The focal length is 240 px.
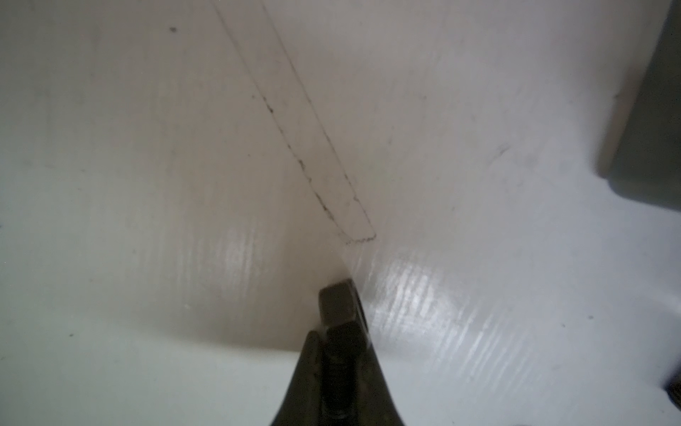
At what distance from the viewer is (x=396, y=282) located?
0.297ft

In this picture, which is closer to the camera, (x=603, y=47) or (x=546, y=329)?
(x=603, y=47)

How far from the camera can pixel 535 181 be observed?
0.079m

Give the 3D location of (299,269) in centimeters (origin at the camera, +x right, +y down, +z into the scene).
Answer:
(-1.5, 2.0, 8.8)

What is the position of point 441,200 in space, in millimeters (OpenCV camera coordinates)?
(35, -4, 81)

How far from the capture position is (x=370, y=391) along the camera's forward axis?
66 mm

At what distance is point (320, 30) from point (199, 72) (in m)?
0.036

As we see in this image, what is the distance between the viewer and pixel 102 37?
65mm

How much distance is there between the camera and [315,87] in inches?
2.77

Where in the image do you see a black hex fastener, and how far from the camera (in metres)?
[337,307], 0.078 metres

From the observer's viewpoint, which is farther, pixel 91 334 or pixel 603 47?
pixel 91 334

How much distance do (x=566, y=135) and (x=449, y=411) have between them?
0.380 ft

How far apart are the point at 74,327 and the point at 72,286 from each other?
17 mm

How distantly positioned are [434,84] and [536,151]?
1.56 inches

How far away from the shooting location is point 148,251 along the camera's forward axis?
8.2 cm

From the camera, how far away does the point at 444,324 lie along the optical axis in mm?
96

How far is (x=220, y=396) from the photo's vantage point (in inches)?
4.04
